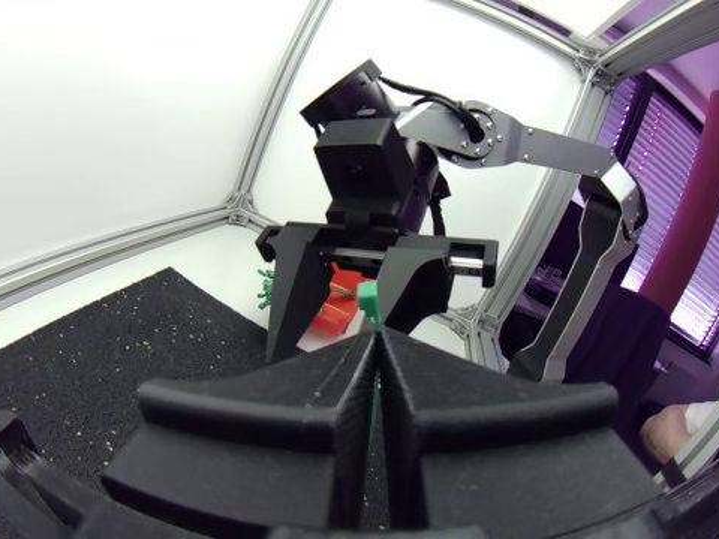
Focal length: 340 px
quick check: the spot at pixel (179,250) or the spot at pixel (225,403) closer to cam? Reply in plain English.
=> Of the spot at pixel (179,250) and the spot at pixel (225,403), the shallower in depth is the spot at pixel (225,403).
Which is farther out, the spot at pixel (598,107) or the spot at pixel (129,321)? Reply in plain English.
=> Out of the spot at pixel (598,107) and the spot at pixel (129,321), the one further from the camera is the spot at pixel (598,107).
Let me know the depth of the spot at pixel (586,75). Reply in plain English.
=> The depth of the spot at pixel (586,75) is 0.574 m.
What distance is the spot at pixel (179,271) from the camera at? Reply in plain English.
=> The distance from the camera to the spot at pixel (179,271) is 0.572 m.
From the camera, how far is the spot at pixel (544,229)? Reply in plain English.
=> Along the camera's viewing axis, the spot at pixel (544,229) is 0.712 m out.
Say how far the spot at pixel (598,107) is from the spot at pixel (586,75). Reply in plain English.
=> The spot at pixel (586,75) lies at a distance from the spot at pixel (598,107) of about 0.083 m.
